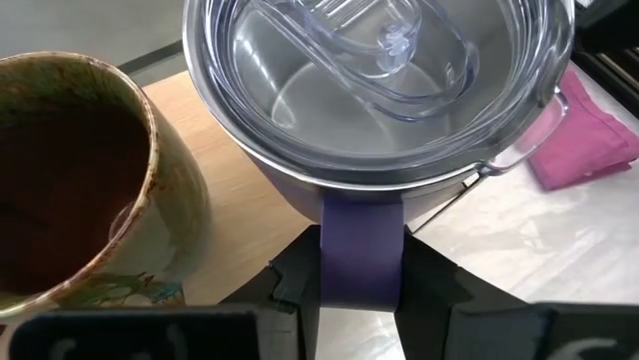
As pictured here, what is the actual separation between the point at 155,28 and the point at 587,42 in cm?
202.1

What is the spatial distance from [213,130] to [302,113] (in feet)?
0.47

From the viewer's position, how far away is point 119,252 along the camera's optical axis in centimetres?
10.4

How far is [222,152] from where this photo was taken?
0.781 feet

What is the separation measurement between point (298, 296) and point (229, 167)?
186 mm

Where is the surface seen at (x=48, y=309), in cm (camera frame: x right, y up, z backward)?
(-8.5, -3.9, -9.9)

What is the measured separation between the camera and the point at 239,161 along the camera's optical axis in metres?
0.24

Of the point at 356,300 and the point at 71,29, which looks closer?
the point at 356,300

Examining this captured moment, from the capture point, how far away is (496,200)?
0.39m

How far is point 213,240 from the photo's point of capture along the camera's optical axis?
214mm

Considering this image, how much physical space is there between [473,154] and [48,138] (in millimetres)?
183

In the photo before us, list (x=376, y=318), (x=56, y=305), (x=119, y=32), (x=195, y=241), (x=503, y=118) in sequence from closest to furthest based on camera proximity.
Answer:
(x=503, y=118) < (x=56, y=305) < (x=195, y=241) < (x=376, y=318) < (x=119, y=32)

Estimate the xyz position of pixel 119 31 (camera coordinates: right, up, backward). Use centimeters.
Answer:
(-107.6, 80.6, -169.5)

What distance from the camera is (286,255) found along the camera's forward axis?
81 millimetres

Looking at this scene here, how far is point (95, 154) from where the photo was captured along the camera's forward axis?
0.17 metres

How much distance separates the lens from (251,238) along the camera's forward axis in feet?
0.70

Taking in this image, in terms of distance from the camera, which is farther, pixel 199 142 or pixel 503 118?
pixel 199 142

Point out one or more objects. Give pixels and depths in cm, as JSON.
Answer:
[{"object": "pale table", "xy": [519, 245], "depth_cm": 36.6}, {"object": "light-wood shelf", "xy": [250, 216], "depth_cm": 22.0}]
